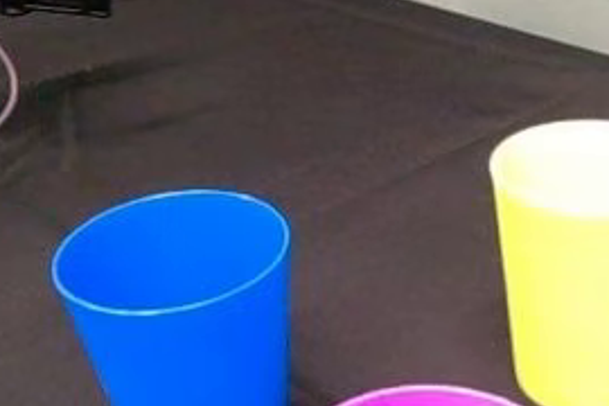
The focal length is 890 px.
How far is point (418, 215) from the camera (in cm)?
41.2
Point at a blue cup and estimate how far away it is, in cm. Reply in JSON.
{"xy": [170, 283], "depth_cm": 27.5}
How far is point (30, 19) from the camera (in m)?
0.710
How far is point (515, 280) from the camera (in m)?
0.274
